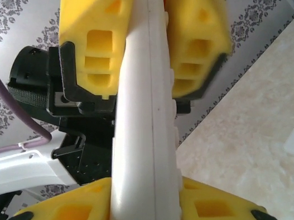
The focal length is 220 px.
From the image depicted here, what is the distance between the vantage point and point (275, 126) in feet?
1.524

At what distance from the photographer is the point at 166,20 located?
0.092 metres

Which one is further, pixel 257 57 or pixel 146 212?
pixel 257 57

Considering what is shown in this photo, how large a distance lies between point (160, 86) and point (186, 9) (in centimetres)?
3.1

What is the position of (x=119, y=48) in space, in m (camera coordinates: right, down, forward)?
(-0.010, -0.023, 0.083)

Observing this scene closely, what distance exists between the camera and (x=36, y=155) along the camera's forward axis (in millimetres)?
258

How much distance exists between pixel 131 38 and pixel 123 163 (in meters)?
0.046

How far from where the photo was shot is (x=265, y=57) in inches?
24.28

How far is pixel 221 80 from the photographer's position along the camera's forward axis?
27.86 inches

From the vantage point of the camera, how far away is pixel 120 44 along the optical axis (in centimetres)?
8.1

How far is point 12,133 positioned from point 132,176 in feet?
2.127

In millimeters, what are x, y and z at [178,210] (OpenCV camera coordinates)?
(9, 30, 65)

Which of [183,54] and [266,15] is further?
[266,15]

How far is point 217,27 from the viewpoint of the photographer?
82 mm

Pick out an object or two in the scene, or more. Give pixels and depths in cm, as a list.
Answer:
- white remote control (144,108): 7.4 cm

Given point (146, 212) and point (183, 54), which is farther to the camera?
point (183, 54)

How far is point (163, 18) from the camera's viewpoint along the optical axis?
86 mm

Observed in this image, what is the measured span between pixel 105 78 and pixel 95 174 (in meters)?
0.179
